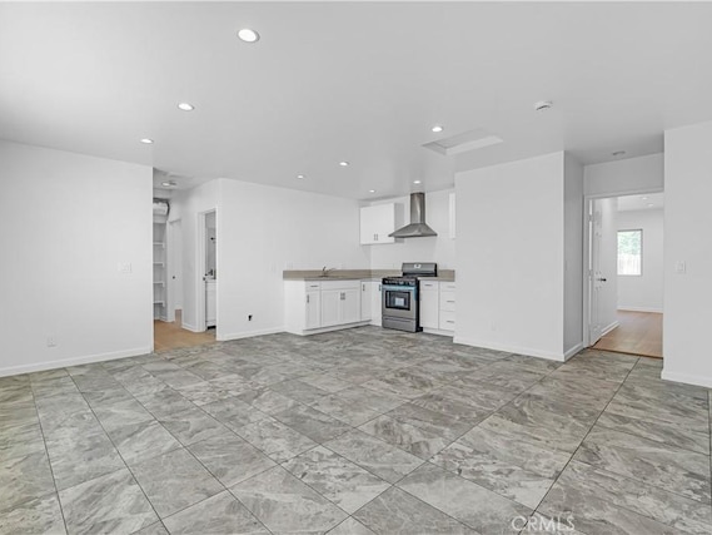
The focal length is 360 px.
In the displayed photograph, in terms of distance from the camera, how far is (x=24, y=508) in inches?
70.2

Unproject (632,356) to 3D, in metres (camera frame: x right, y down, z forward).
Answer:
(3.47, 1.11, 4.30)

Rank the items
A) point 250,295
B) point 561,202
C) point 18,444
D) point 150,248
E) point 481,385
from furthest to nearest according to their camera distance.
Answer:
point 250,295 > point 150,248 > point 561,202 > point 481,385 > point 18,444

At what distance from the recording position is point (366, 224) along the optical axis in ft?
23.7

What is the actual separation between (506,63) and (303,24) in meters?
1.29

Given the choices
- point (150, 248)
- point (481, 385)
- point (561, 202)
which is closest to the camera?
point (481, 385)

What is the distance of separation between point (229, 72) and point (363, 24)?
3.40 ft

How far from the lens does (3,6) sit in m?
1.88

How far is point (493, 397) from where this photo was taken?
3.01 m

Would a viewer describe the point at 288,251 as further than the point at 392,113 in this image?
Yes

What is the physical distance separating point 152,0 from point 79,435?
2.72 metres

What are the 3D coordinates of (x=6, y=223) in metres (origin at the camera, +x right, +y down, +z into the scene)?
(-3.64, -0.46, 3.93)

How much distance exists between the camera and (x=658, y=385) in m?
3.23

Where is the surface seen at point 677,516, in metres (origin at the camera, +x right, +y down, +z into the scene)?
(1.47, 1.13, 1.55)

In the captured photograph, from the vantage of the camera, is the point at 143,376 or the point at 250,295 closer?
the point at 143,376

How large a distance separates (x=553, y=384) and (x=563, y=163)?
247 centimetres

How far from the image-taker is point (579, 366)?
387 cm

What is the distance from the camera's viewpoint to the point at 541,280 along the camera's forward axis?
4187 millimetres

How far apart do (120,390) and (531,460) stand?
3.49m

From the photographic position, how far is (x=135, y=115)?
3.20 m

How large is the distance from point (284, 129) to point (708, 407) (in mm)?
4356

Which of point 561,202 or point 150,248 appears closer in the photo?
point 561,202

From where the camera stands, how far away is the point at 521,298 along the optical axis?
4.36 m
